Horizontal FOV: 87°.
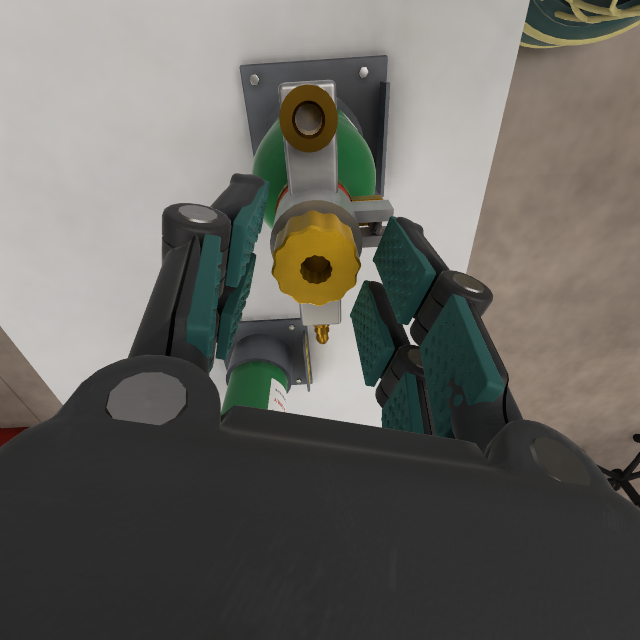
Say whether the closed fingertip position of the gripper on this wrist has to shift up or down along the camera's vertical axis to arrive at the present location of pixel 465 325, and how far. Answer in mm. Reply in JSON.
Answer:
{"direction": "down", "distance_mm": 18}

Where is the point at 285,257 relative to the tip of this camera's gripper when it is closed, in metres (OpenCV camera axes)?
(-0.011, -0.007, -0.003)

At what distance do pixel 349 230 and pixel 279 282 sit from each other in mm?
35

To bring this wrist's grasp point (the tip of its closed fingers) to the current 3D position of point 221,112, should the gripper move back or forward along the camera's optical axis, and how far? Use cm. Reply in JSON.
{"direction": "forward", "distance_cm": 21.2}

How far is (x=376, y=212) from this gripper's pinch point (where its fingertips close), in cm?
4.9

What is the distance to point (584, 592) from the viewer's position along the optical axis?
0.106ft

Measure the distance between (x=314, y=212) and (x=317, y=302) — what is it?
1.40 inches

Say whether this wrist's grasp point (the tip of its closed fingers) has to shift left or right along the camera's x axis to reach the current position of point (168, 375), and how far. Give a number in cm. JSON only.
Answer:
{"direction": "left", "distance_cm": 1.7}

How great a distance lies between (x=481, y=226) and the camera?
3.904 feet

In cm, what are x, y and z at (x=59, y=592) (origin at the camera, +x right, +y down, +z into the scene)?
(-1.8, 1.8, 2.3)

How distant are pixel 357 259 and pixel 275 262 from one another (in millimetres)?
31

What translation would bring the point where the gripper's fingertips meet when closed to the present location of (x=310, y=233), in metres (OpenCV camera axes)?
(-0.002, -0.014, -0.008)

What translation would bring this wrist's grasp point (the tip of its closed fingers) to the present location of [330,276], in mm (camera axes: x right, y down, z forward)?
(6, 0, 3)

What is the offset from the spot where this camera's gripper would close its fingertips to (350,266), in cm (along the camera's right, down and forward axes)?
(1.3, -0.4, 0.0)

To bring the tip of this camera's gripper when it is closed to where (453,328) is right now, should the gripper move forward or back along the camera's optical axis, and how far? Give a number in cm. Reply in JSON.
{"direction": "back", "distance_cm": 4.7}

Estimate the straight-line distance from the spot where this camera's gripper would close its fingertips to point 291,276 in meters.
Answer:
0.010

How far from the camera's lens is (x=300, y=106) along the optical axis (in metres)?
0.119

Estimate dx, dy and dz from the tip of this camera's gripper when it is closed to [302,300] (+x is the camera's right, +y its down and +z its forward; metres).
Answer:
(-0.005, 0.009, 0.009)

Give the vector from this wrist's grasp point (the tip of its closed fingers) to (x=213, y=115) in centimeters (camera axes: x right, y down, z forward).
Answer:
(-10.7, -19.2, 21.3)

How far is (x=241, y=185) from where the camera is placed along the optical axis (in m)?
0.109
